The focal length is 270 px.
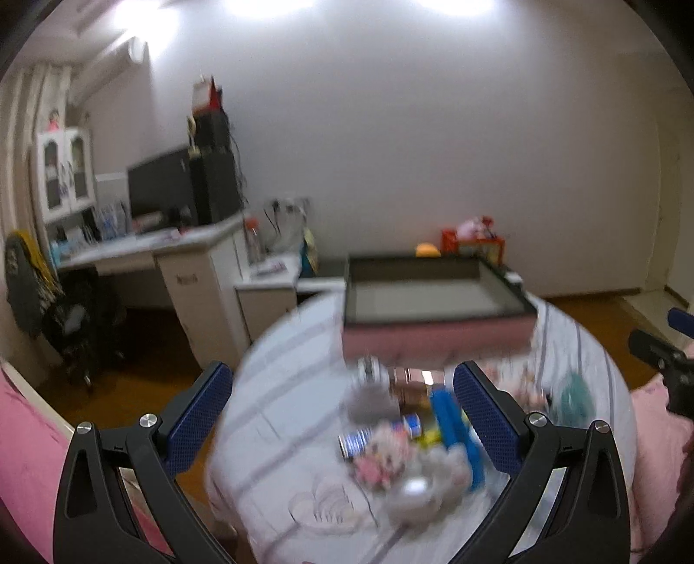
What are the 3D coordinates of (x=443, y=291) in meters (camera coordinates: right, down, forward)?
(0.191, 0.010, 0.472)

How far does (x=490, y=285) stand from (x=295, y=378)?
37.7 cm

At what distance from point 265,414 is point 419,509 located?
18.3cm

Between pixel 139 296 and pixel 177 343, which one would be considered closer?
pixel 177 343

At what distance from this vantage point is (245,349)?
4.236ft

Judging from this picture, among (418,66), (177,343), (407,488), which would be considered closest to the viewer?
(407,488)

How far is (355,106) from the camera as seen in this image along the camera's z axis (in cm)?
116.8

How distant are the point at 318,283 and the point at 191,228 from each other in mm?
707

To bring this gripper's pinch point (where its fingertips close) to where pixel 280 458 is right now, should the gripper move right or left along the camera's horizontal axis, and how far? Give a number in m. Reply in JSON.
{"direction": "left", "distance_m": 0.054}

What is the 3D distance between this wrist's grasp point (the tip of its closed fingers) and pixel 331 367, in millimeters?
202

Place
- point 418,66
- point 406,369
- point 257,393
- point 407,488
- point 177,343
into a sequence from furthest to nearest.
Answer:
point 177,343 > point 418,66 > point 257,393 > point 406,369 > point 407,488

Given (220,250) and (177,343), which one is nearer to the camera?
(220,250)

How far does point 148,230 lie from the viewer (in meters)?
1.359

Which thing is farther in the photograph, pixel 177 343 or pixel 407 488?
pixel 177 343

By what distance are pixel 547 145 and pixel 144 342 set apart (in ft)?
9.936

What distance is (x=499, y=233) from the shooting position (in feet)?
4.675

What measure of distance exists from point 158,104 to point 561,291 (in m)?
3.202

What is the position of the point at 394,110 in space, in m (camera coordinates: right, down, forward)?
(0.288, -0.918, 1.168)

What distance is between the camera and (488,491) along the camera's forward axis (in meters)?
0.148

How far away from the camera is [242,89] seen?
1119 millimetres

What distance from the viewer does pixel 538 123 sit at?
1089 mm

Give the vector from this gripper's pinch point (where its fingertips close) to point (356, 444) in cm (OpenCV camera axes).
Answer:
(1.5, 10.8, 7.9)

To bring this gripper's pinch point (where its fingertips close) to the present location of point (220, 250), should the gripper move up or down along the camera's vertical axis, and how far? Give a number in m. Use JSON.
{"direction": "up", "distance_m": 0.188}

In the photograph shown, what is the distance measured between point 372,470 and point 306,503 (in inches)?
2.44

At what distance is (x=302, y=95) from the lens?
3.752ft

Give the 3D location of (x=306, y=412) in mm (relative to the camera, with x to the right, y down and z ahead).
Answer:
(-35, 133, 256)

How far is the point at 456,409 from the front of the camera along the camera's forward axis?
0.203m
